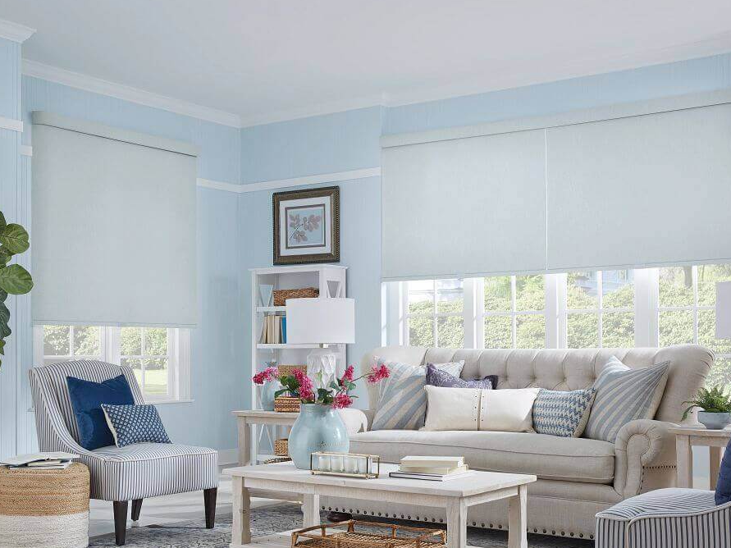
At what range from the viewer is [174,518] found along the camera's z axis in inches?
203

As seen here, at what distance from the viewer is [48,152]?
610cm

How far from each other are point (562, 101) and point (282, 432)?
333 centimetres

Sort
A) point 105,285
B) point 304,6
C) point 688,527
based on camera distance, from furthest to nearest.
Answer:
point 105,285, point 304,6, point 688,527

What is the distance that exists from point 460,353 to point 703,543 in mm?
2806

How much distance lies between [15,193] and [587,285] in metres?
3.62

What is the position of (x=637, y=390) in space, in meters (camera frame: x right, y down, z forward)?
(1.31, 0.56, 4.45)

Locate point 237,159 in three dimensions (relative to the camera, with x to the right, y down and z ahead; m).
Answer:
(-1.04, -0.93, 7.60)

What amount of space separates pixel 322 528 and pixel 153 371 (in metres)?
3.39

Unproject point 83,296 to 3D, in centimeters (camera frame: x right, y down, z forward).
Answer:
(-188, 15, 624)

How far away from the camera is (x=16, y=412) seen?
5.50m

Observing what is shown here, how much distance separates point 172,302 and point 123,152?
1139 millimetres

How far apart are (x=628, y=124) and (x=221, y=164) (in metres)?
3.25

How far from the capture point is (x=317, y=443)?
401 centimetres

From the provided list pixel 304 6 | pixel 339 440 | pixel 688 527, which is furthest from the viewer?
pixel 304 6

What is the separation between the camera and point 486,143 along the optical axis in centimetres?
640

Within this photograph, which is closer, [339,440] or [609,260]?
[339,440]

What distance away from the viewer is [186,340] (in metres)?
7.10

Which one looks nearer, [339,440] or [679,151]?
[339,440]

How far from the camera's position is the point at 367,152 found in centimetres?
692

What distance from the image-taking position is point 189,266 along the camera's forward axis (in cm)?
704

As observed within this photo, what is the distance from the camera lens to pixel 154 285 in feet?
22.2

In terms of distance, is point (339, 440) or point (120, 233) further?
point (120, 233)
